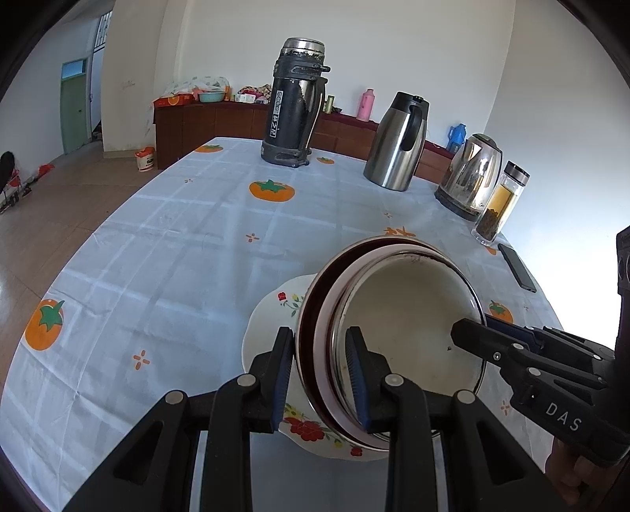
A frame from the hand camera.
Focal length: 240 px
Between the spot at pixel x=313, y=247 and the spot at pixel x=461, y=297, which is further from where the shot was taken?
the spot at pixel x=313, y=247

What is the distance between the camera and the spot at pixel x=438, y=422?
63 mm

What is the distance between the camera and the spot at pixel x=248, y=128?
1937 mm

